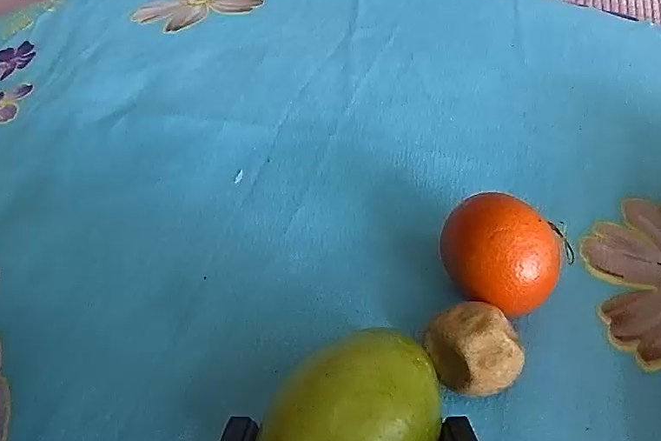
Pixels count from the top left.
Q1. Is it the green fruit at pixel <353, 424> or the orange at pixel <502, 251> that's farther from the camera? Format: JSON
A1. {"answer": "orange"}

Q2. Tell me the distance between the small brown fruit at pixel <473, 346> and the orange at pixel <502, 251>. Use inches. Format: JSON
A2. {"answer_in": 1.0}

Q3. Let's figure out how wide the orange at pixel <502, 251> is. Use inches. Format: JSON
A3. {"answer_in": 1.4}

Q4. Guess how far the small brown fruit at pixel <473, 346> is from the lens. Use inches. Format: JSON
A4. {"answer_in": 4.9}

